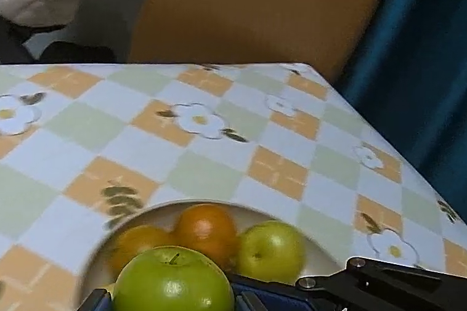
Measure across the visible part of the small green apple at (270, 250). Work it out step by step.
True size ≈ 4.5 cm
Opposite edges: (237, 245), (306, 257)
Size in pixels = √((306 - 237)² + (257 - 245)²) = 70 px
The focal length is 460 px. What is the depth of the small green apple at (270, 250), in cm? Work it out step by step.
Depth = focal length · true size / size in pixels = 460 · 4.5 / 70 = 29.6 cm
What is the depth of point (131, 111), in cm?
41.2
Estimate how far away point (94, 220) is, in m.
0.309
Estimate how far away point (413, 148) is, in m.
0.618
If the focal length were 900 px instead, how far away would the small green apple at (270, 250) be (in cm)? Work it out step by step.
Depth = focal length · true size / size in pixels = 900 · 4.5 / 70 = 57.9 cm
